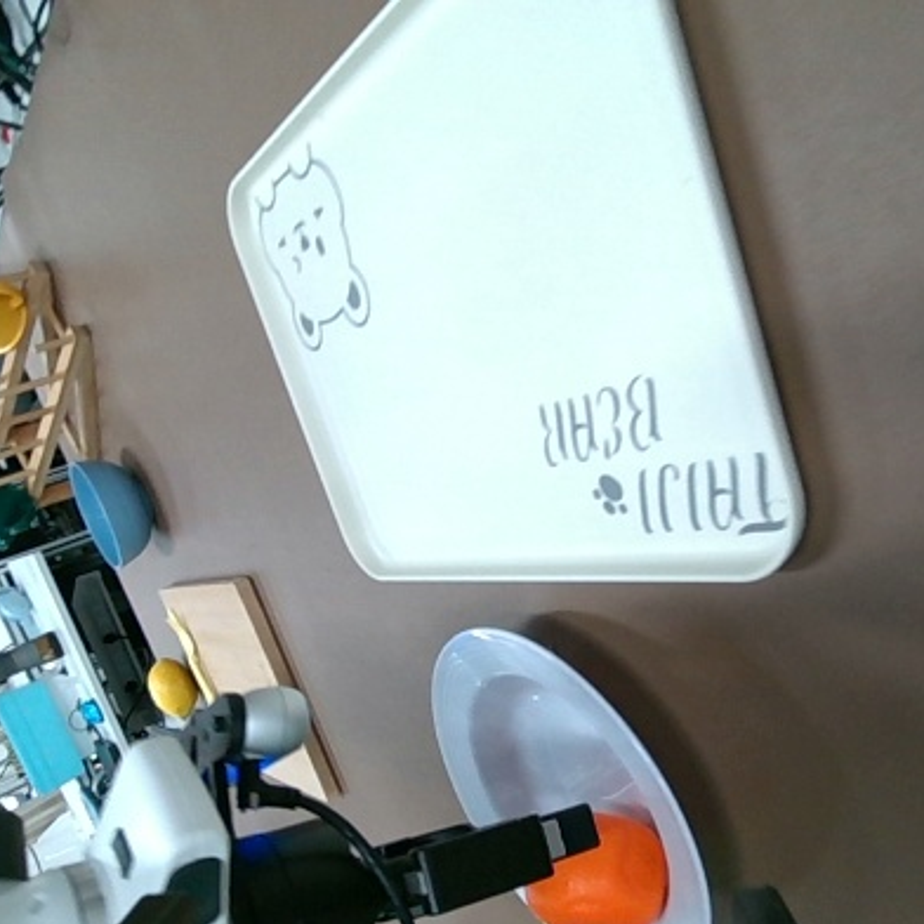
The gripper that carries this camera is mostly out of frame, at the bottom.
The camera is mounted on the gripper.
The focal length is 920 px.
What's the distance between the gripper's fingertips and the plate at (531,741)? approx 37.5 cm
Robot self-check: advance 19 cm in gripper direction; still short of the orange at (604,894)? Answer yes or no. yes
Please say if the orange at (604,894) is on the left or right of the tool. Hmm, right.
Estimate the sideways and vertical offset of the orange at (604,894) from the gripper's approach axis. Move 5.4 cm right and 13.7 cm down.
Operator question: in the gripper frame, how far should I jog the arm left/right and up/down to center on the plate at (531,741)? Go 1.8 cm right and 8.4 cm down.
